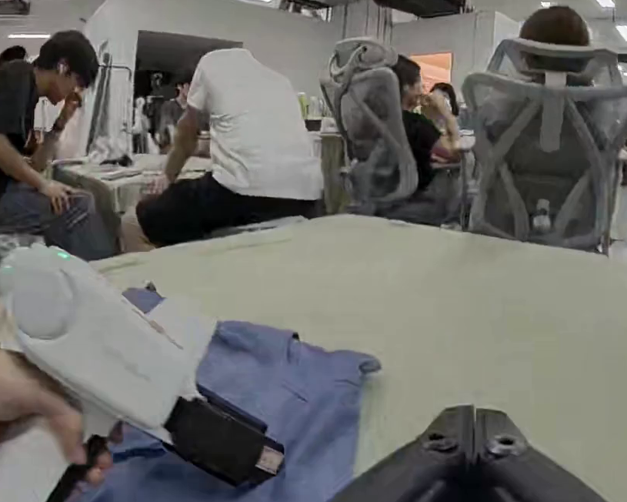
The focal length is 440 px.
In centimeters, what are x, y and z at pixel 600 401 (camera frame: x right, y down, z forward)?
(26.6, 15.7, 34.7)

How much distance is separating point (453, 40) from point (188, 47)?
424.2 centimetres

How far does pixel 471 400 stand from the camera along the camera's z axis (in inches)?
15.40

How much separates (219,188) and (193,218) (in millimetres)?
133

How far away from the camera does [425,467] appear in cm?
8.4

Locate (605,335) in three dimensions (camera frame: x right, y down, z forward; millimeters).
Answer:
(374, 121, 478)

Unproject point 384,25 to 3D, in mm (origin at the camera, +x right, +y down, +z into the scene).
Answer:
(1040, -4038, 7175)

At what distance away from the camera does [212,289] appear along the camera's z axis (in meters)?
0.76

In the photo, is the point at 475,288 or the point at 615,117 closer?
the point at 475,288

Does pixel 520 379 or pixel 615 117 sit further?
pixel 615 117

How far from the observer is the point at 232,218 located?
1.47 m

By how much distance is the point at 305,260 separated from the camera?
3.049 ft

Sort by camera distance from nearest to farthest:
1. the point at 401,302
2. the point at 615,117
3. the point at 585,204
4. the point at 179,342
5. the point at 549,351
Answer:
the point at 179,342 < the point at 549,351 < the point at 401,302 < the point at 615,117 < the point at 585,204

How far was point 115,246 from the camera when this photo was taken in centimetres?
175.2

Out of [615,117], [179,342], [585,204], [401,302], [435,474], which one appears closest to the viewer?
[435,474]

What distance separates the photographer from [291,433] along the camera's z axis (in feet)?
1.22

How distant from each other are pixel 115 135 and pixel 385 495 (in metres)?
6.45

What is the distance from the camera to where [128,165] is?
2.34m

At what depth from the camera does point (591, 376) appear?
15.42 inches

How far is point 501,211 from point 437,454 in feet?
4.21

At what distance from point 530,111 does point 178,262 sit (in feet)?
3.05

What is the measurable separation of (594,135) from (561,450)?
99.1cm
